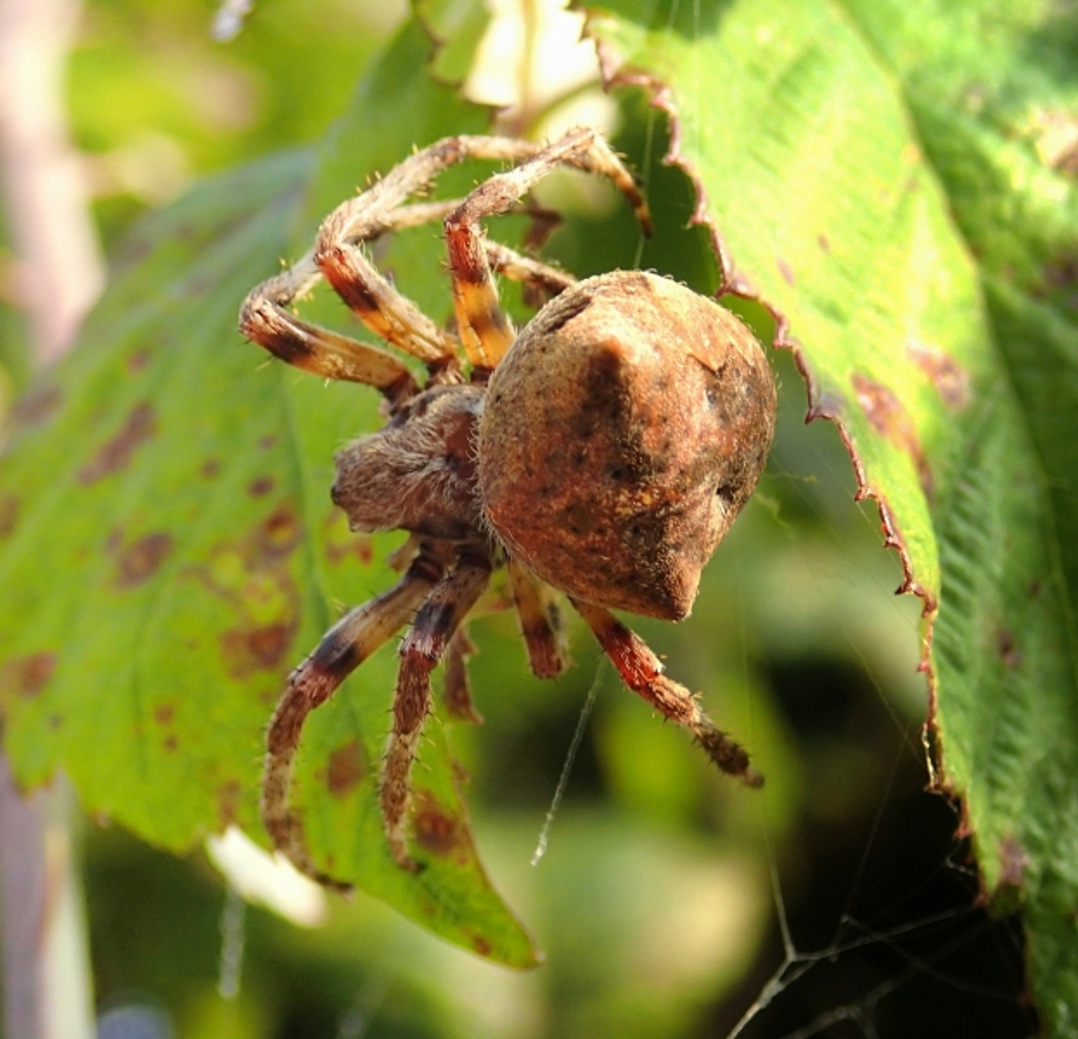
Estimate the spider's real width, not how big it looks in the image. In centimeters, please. About 1.9 cm across.
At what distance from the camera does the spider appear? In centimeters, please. I'd say 6.5 cm.
